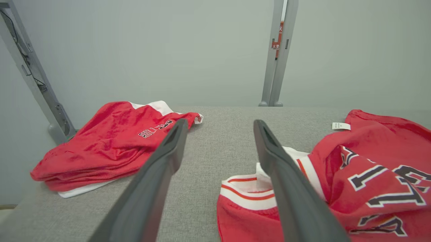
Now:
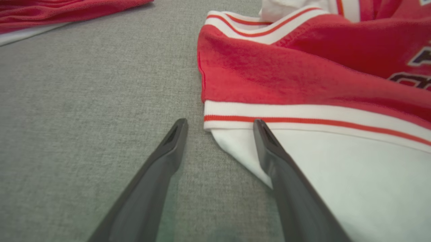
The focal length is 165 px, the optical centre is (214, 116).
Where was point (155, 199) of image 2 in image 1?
on the gripper
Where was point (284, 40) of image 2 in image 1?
[274, 212]
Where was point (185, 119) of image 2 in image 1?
out of view
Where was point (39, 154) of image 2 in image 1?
out of view
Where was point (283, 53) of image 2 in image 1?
[275, 224]
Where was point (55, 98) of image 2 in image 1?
out of view
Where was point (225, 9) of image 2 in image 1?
[232, 156]
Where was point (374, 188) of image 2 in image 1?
out of view
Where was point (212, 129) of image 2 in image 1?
out of view
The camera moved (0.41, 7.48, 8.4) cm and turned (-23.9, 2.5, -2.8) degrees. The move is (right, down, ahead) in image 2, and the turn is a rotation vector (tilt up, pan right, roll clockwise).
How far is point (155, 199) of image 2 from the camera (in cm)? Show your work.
Match in image 1: it moves with the camera, so can't triangulate
Estimated depth ≈ 6.5 cm
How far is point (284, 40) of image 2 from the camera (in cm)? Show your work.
Match in image 1: (274, 212)
Lens distortion: small
Without the rotation = (274, 212) rotated by (23.9, -2.5, 2.8) degrees = (256, 136)
Parallax in y = 136 - 40 = 96 px
Pixels from centre = 136 - 116 = 20 px
Depth = (focal length × move down - pixels from centre × move ahead) / parallax = (165 × 7.48 - 20 × 8.4) / 96 = (1234.2 - 168) / 96 = 1066.2 / 96 = 11.1 cm
